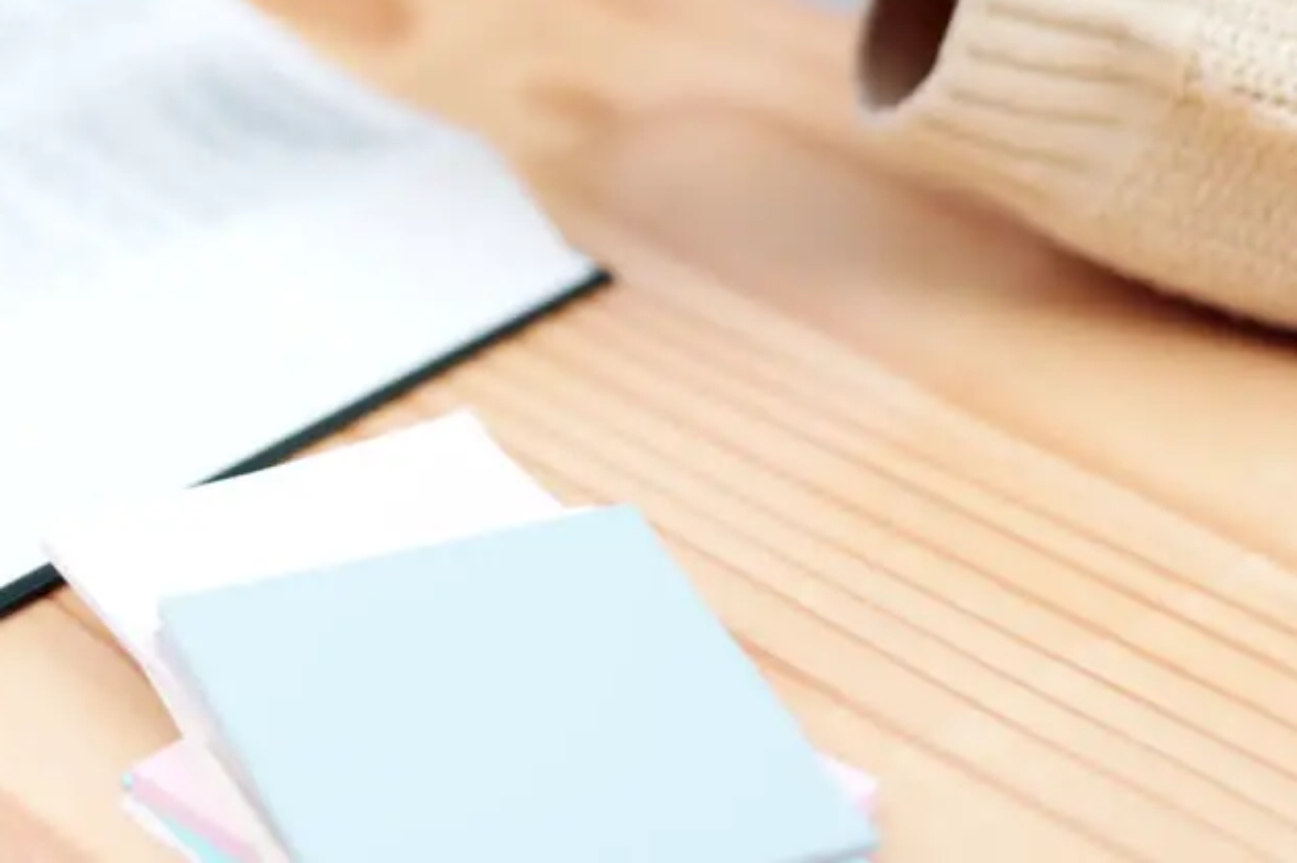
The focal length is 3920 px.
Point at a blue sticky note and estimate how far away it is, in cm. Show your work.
Location: (507, 711)
Edge pixels: (170, 653), (866, 822)
Size in the image = √((866 - 170)² + (822 - 653)²) = 716 px
Real size ≈ 9.1 cm
Distance from the camera = focal length · real size / size in the image = 3920 · 9.1 / 716 = 49.8 cm
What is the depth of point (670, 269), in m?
0.64
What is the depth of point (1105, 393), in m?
0.61
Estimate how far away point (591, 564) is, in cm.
52.2
